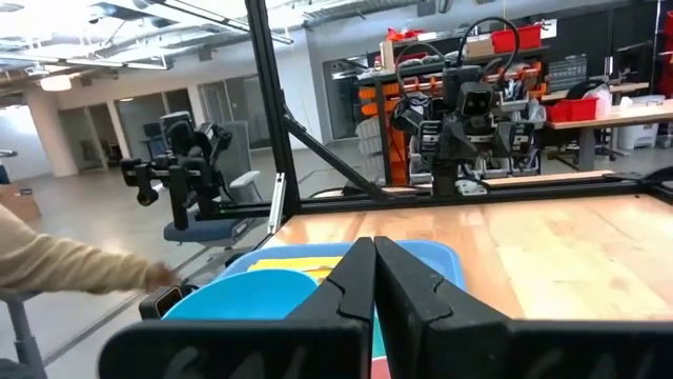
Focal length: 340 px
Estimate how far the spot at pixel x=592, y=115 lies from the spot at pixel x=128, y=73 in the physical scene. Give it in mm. It comes to 5808 millimetres.
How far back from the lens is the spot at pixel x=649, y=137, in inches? It's about 133.4 inches away.
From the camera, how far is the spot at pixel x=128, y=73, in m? Roughly 5.108 metres.
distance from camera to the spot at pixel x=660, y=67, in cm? I'd say 323.0 centimetres.
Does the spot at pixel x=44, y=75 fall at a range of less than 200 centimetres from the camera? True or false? false
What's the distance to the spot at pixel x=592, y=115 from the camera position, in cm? Its depth is about 195.3 centimetres.
